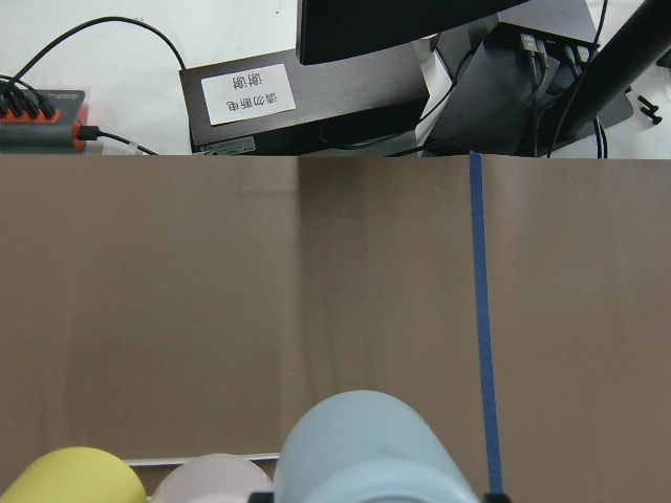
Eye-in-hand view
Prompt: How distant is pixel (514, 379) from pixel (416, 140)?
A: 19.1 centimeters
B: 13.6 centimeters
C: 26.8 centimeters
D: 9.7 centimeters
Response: C

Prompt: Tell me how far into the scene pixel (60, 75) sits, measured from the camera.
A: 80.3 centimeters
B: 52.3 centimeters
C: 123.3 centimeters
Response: B

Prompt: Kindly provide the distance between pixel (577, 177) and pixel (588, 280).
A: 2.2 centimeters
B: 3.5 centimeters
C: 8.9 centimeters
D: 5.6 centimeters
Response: C

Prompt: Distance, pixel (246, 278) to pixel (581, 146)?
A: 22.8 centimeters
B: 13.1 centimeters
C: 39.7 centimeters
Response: C

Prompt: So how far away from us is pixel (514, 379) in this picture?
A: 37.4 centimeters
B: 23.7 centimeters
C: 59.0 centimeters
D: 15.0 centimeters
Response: A

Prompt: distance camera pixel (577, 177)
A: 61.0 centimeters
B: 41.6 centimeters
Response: B

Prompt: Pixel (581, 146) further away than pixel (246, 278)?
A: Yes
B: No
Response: A

